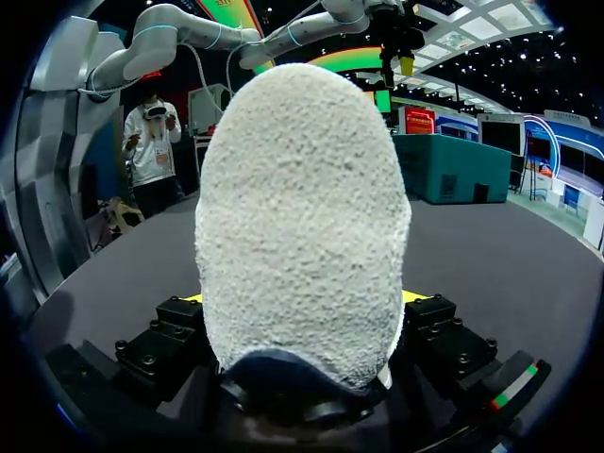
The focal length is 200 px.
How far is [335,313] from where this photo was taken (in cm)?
4.7

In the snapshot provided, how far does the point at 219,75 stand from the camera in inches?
159.89

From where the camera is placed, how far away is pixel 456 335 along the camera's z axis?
47 millimetres

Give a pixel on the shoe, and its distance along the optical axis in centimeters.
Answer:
(302,217), 5.0 centimeters

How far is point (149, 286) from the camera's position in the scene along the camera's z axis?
0.489ft

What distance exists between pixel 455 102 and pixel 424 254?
898.6cm

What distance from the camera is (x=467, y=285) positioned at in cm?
12.8

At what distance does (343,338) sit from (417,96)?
8183 millimetres

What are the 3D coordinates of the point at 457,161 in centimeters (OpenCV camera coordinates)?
(30.8, -11.3, 30.4)

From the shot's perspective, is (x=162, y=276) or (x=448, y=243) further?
(x=448, y=243)

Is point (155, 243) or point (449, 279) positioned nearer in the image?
point (449, 279)

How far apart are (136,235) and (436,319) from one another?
420 millimetres

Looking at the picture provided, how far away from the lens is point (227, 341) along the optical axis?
0.163 ft

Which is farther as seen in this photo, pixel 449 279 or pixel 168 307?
pixel 449 279

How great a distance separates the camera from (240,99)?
0.173ft

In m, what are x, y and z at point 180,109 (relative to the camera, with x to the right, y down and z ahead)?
(-3.353, -2.960, 4.085)

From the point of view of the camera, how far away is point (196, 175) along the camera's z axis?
6.094 feet

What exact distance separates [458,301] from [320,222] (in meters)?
0.15
